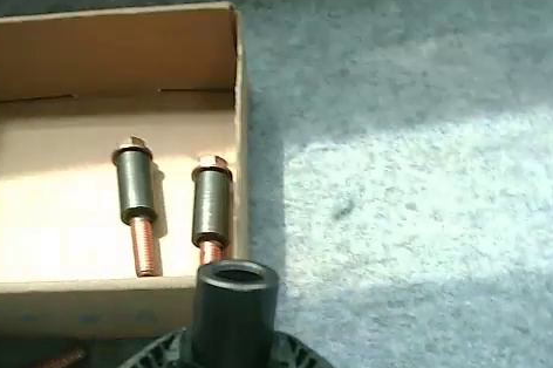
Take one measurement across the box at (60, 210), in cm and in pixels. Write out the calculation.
Physical size ≈ 15.9 cm
Endpoints: (60, 14), (60, 335)
Apparent size = 335 − 14 = 321 px
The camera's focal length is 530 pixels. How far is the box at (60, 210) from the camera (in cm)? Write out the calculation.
Distance = focal length × physical size / apparent size = 530 × 15.9 / 321 = 26.3 cm
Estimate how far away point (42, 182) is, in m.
0.280
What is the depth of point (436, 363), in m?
0.219
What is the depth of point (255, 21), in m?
0.332
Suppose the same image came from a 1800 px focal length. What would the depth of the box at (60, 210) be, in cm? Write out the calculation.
Distance = focal length × physical size / apparent size = 1800 × 15.9 / 321 = 89.2 cm
